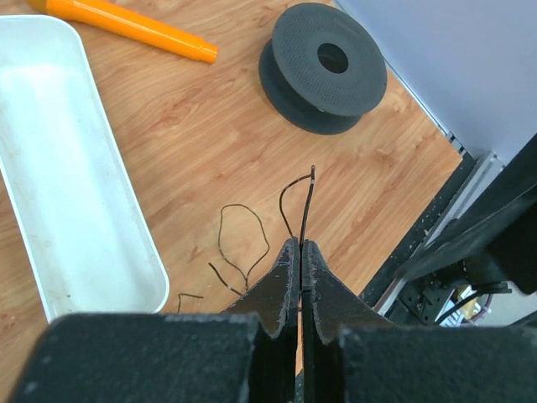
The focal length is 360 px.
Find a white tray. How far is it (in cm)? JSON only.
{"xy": [94, 256], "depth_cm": 40.4}
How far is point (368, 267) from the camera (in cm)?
55.5
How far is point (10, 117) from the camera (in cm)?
40.6
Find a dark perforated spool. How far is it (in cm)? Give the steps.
Location: (320, 63)
Endpoints: (275, 24), (364, 113)
Apparent span = sqrt((364 - 275)^2 + (113 - 24)^2) = 126 px
Real span ≈ 18.2 cm
Depth = focal length * real span / apparent span = 360 * 18.2 / 126 = 52.0 cm
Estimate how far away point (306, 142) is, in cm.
57.1
